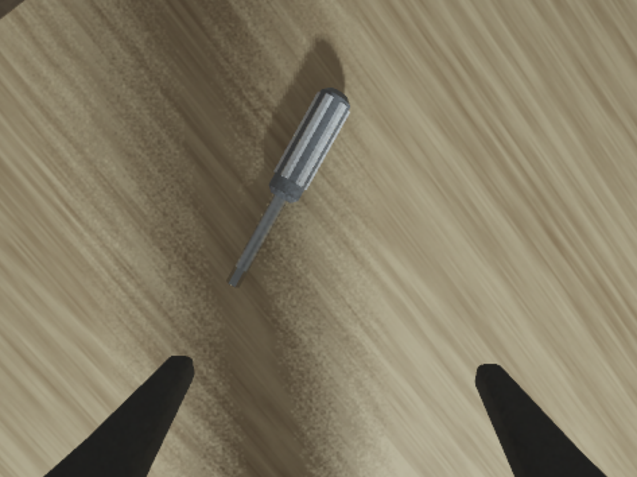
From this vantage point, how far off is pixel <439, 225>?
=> 23.8 cm
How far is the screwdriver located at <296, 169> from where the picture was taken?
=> 21.4 cm
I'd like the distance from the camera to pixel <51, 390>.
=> 23.5 cm
